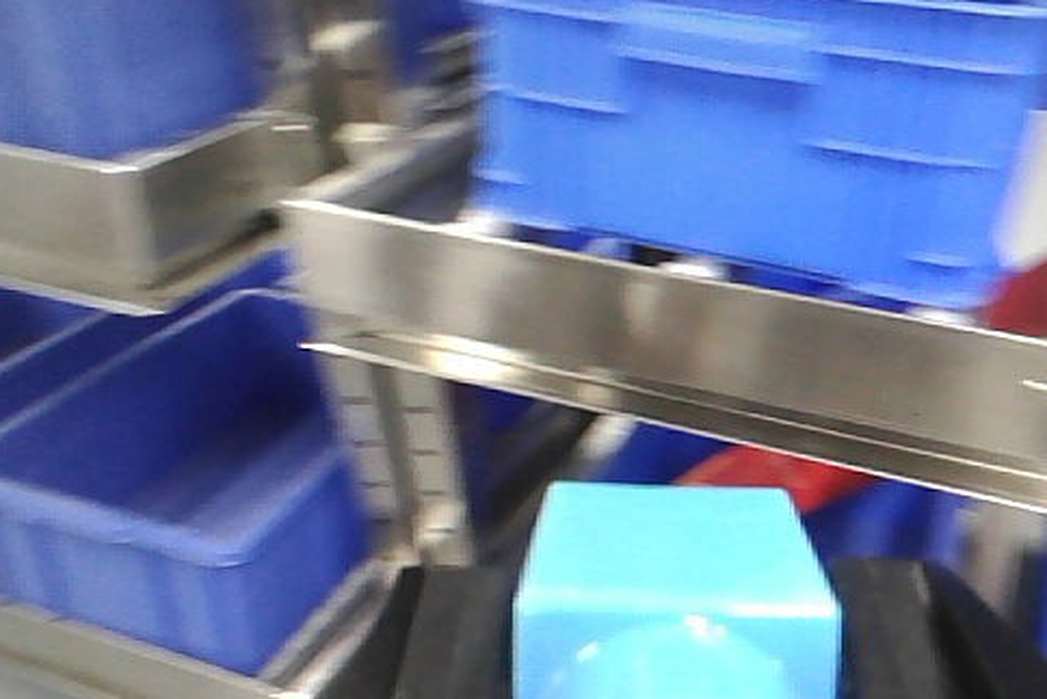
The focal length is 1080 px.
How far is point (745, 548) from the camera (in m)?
0.110
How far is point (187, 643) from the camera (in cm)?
102.1
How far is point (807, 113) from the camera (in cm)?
60.5
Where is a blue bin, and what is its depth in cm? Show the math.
Position in the image: (792, 78)
Opposite edges: (485, 70), (1031, 107)
Apparent size = sqrt((1031 - 485)^2 + (107 - 70)^2) = 547 px
True size ≈ 32.1 cm
Distance from the camera = focal length * true size / apparent size = 1080 * 32.1 / 547 = 63.4 cm
